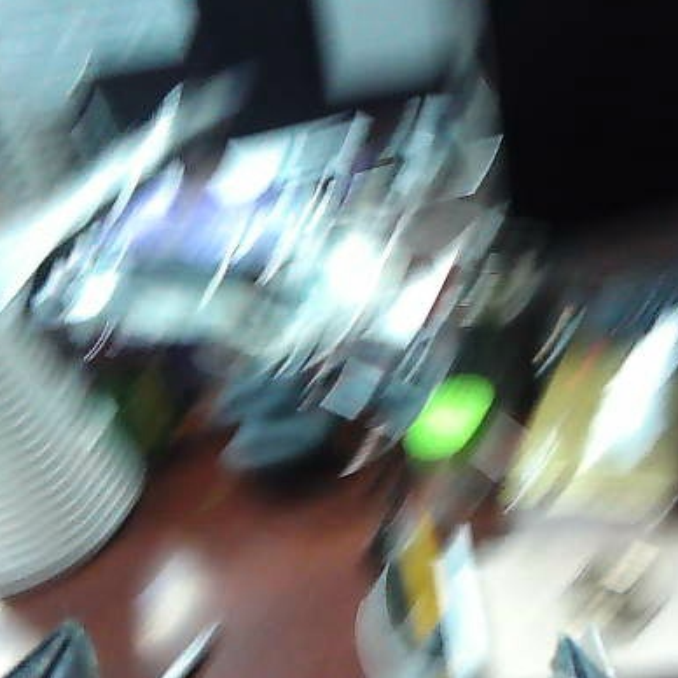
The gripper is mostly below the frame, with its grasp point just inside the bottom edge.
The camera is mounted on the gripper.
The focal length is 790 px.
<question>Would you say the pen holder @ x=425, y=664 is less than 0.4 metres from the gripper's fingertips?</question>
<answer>yep</answer>
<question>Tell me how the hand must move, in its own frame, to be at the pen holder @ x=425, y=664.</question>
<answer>right by 0.023 metres, down by 0.261 metres and forward by 0.190 metres</answer>
